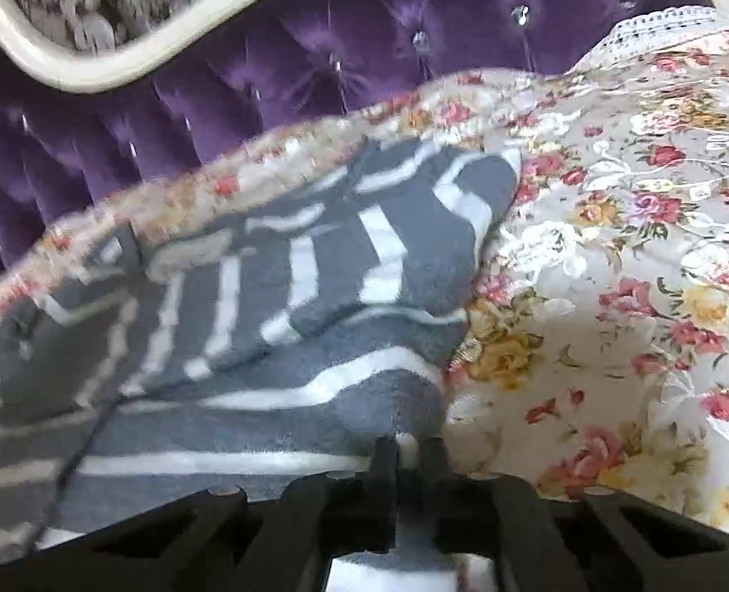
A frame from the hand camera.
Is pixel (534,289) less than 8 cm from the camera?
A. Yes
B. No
B.
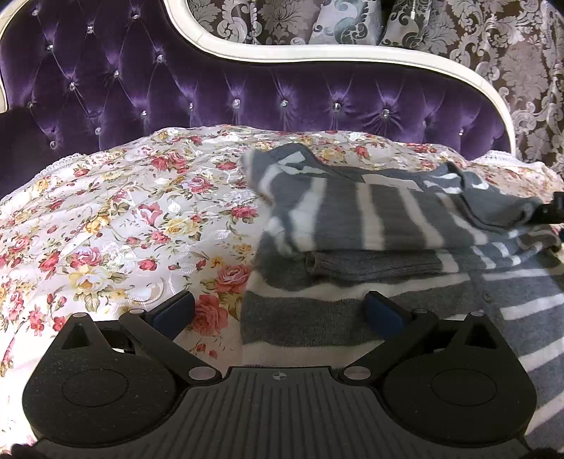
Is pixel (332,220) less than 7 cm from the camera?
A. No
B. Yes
A.
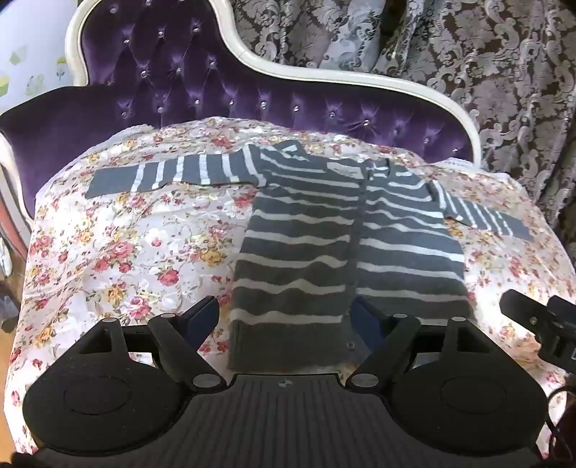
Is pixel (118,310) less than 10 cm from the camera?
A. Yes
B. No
B.
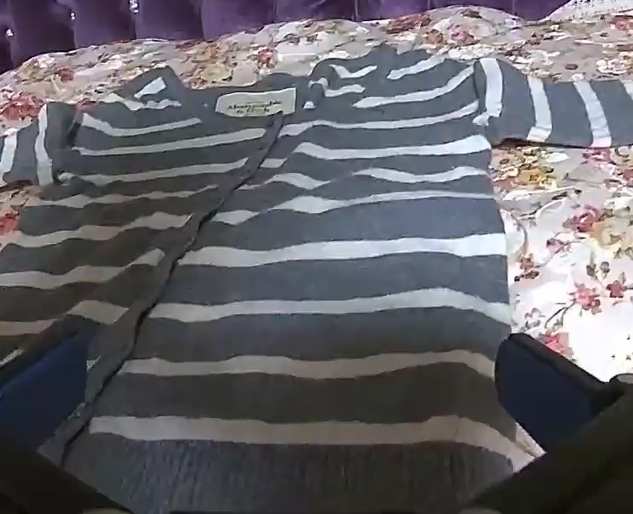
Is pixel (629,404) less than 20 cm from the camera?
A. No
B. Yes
B.
